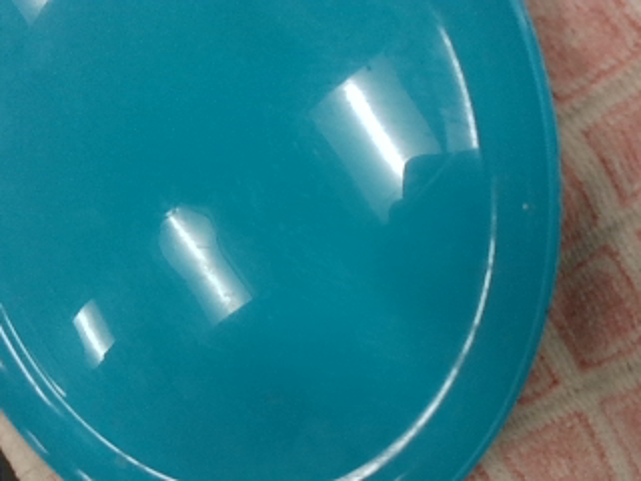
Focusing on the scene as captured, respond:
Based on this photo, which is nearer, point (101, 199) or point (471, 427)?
point (471, 427)

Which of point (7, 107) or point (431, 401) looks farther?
point (7, 107)

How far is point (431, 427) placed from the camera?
0.394 ft

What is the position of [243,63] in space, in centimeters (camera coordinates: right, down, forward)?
(-1.8, -3.7, 12.8)

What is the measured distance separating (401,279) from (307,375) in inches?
1.27

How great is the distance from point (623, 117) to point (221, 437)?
111 millimetres

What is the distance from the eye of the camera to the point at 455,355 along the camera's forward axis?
0.381ft

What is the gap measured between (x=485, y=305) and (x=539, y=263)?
0.047ft

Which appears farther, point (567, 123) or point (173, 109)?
point (173, 109)

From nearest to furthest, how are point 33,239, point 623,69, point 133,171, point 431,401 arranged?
point 623,69
point 431,401
point 133,171
point 33,239

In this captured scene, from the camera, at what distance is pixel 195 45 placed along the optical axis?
13.2 centimetres

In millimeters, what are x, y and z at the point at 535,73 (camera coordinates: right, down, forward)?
(32, -26, 95)

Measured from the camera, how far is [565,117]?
0.105 meters

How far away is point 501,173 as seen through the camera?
105mm

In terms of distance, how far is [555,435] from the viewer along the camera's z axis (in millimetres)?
115

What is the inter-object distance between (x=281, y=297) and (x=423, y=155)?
45mm

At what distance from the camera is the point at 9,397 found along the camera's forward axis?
178 millimetres

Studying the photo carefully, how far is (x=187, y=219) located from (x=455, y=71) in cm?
6.9

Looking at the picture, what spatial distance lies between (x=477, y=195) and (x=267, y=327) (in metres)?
0.056

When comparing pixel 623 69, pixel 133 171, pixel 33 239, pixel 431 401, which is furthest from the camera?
pixel 33 239

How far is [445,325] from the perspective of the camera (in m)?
0.116

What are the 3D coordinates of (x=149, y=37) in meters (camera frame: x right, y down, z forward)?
(-0.040, -0.045, 0.137)

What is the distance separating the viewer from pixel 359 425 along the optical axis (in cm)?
12.9
